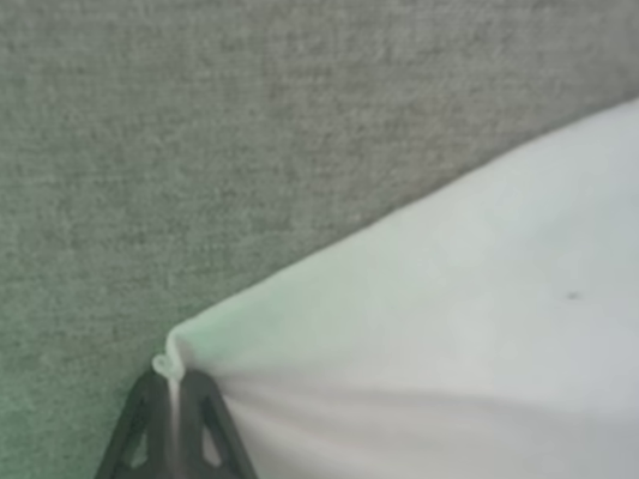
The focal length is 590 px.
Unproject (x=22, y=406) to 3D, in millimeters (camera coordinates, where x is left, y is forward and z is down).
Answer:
(41, 76, 23)

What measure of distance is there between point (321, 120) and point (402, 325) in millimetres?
32

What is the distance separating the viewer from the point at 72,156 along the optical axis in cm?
7.3

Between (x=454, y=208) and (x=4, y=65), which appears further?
(x=454, y=208)

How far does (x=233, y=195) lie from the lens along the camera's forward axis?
8.0 cm

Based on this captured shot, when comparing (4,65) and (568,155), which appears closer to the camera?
(4,65)

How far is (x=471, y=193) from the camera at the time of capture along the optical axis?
90 mm

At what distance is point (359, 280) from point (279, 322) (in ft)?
0.04

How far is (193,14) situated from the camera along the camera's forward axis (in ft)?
0.25

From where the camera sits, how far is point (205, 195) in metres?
0.08

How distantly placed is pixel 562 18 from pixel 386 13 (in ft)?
0.08

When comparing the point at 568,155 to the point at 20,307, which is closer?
the point at 20,307

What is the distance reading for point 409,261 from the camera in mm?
89

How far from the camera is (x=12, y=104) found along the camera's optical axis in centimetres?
6.9

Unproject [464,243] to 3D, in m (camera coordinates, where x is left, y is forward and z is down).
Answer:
(-0.020, 0.093, 0.001)

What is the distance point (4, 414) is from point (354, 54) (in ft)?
0.23

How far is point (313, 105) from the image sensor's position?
8.2 centimetres
